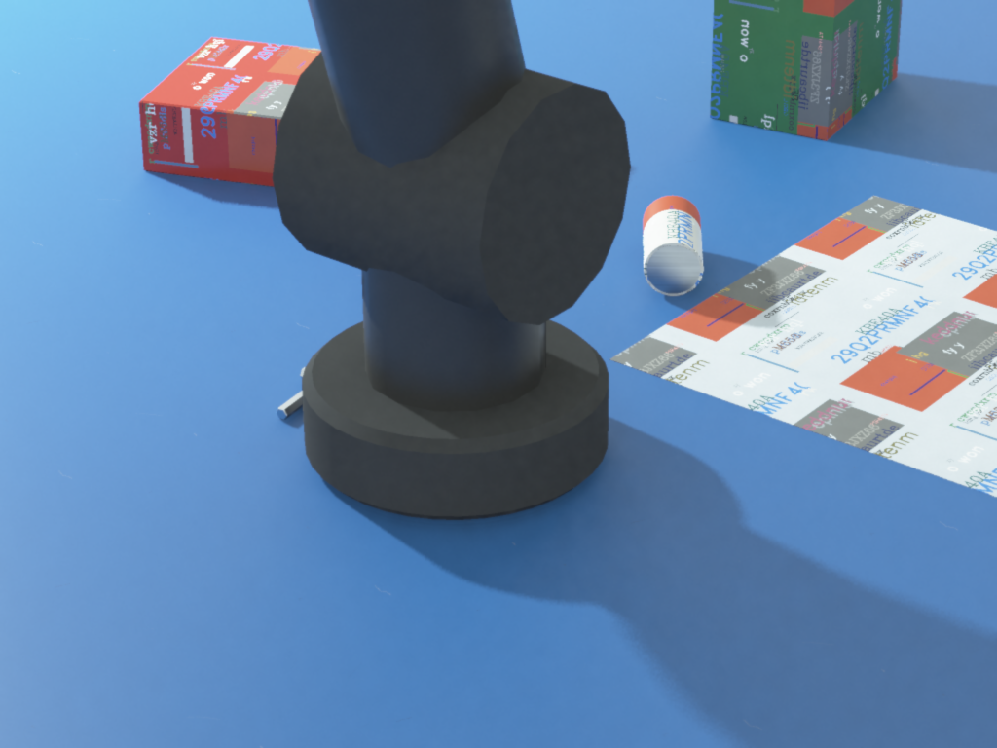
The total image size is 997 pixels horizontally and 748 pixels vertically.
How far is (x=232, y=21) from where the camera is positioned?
1.482m

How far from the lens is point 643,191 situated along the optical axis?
1.280 m

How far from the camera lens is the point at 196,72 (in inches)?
51.88

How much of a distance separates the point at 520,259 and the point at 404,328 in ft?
0.197

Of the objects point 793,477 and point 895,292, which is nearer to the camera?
point 793,477

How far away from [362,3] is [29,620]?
248mm

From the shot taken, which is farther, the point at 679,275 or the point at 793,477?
the point at 679,275

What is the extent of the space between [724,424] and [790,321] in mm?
96

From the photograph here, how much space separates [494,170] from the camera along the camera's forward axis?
3.102 ft

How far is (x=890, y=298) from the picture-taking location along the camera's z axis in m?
1.177

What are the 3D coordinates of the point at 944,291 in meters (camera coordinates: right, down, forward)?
(0.196, -0.036, 1.183)

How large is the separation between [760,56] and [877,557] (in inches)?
15.95

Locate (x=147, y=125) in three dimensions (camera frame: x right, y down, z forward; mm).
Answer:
(-168, -119, 1291)

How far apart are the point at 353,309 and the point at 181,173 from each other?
16.9 centimetres

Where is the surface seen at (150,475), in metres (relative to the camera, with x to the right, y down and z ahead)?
(-0.135, 0.039, 1.046)

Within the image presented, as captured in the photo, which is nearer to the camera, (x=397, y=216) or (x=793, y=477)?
(x=397, y=216)

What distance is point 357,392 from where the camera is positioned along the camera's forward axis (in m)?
1.031

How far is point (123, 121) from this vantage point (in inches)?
53.51

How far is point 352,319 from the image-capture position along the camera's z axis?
1.163m

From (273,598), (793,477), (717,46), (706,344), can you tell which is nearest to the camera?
(273,598)

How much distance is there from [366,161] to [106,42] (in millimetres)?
518

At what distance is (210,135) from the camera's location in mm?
1283

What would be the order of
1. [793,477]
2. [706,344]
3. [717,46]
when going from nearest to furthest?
[793,477] < [706,344] < [717,46]
